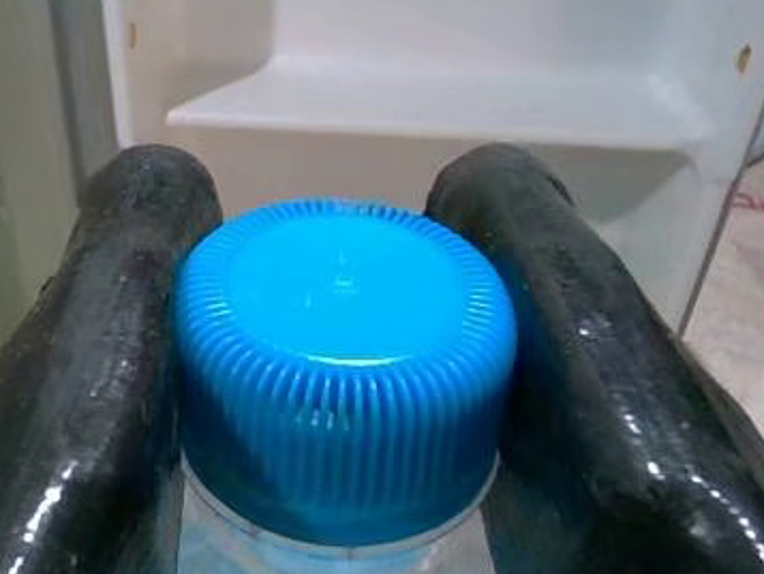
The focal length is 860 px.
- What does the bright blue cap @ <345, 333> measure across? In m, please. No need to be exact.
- Approximately 0.03 metres.
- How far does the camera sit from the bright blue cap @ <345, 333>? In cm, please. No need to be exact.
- Approximately 7 centimetres.
